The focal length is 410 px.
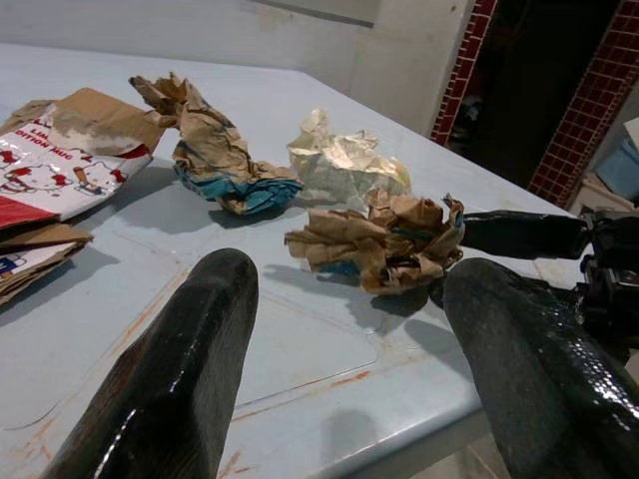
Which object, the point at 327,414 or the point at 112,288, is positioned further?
the point at 112,288

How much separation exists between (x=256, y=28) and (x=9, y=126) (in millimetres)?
667

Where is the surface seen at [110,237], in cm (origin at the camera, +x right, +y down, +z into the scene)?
(-12.3, -0.1, 22.9)

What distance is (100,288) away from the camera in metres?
0.193

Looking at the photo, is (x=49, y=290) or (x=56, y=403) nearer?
(x=56, y=403)

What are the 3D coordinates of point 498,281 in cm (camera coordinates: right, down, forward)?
(3.6, 0.9, 8.3)

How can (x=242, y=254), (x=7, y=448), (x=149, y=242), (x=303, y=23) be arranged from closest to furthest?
(x=242, y=254)
(x=7, y=448)
(x=149, y=242)
(x=303, y=23)

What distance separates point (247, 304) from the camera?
9.2cm

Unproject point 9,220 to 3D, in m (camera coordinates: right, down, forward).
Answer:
(-0.149, -0.009, 0.188)

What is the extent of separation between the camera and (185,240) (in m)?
0.240

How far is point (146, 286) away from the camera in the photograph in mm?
200

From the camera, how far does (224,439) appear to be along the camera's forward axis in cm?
7.8

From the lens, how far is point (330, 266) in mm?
225

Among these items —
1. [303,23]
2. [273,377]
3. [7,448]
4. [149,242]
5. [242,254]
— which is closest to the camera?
[242,254]

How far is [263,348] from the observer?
0.180 m

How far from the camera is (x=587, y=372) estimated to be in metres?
0.059

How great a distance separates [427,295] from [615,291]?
92 mm

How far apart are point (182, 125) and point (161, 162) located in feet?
0.318

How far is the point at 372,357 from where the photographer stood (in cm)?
18.9

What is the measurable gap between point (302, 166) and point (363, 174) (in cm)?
4.9

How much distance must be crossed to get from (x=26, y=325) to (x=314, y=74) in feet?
2.730

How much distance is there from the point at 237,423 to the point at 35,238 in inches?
5.30
